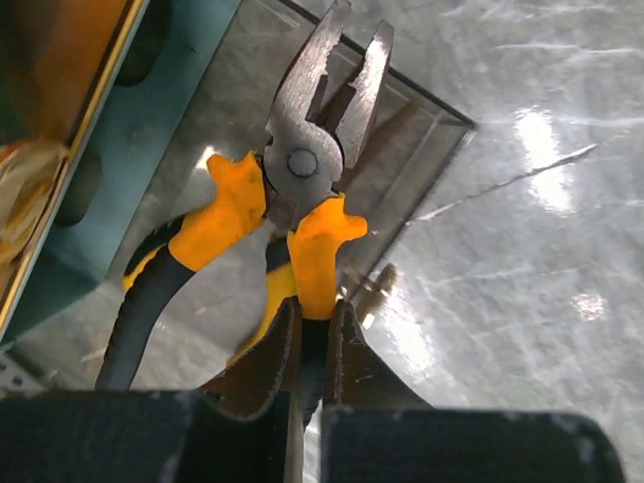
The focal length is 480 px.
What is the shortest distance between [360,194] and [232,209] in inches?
3.74

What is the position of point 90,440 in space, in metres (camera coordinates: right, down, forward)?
(-0.016, 0.013, 0.032)

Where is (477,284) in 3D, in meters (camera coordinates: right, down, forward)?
(0.075, 0.021, 0.226)

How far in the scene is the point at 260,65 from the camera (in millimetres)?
213

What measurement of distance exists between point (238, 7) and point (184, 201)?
9.0 cm

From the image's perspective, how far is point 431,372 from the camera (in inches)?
9.49

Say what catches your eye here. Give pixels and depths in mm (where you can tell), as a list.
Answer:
- pliers (306,165): 134 mm
- clear drawer (416,125)

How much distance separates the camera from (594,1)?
0.191 metres

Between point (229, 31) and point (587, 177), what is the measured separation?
0.170m

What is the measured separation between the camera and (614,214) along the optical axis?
21.1 cm

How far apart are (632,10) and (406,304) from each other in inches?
6.20

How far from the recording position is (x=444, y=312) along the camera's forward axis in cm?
23.2

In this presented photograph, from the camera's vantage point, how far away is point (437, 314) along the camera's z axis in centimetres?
23.3

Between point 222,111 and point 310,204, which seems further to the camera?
point 222,111

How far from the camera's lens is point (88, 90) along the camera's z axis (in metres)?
0.142

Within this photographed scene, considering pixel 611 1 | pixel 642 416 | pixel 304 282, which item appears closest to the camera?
pixel 304 282

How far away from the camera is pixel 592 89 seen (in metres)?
0.199

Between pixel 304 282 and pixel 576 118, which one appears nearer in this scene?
pixel 304 282
